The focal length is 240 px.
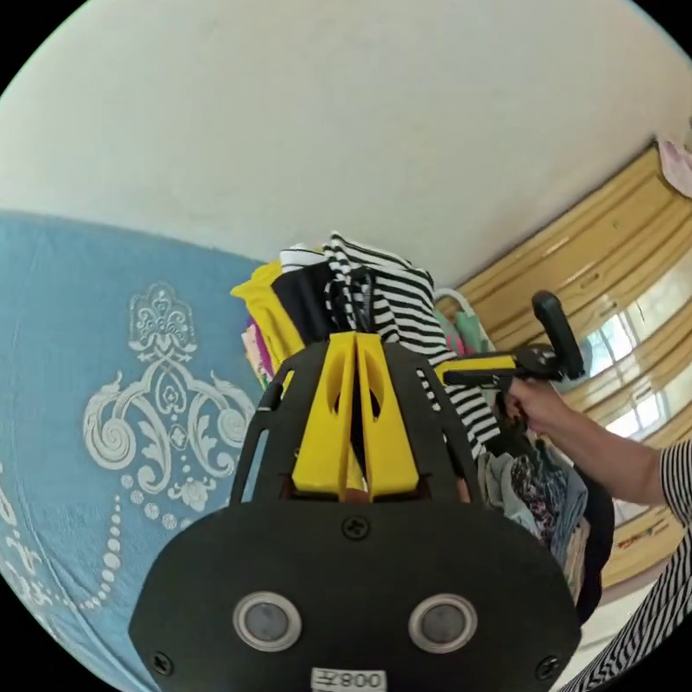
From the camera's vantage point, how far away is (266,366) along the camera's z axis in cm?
41.7

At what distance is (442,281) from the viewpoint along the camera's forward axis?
3.403 feet

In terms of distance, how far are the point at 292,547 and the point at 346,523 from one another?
14 millimetres

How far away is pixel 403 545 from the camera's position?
0.142 ft

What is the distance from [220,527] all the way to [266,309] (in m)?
0.367

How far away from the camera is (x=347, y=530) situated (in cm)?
4.8

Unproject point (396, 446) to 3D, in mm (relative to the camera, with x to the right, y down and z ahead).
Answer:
(15, 31, 71)

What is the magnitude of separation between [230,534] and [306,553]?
1.9cm

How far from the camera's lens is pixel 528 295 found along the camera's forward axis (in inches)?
38.83

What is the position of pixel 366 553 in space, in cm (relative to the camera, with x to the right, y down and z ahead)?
(0.4, 4.6, 4.2)

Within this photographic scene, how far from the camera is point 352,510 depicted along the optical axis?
0.167 feet

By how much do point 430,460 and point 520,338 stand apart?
1239 millimetres

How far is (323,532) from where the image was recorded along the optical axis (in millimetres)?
47

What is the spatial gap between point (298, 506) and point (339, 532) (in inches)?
0.47

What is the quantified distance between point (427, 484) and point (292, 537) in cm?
3.9

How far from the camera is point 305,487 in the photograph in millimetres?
62

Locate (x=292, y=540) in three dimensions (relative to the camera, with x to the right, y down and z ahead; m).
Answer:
(-0.013, 0.044, 0.045)

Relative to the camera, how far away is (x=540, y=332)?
3.066 ft
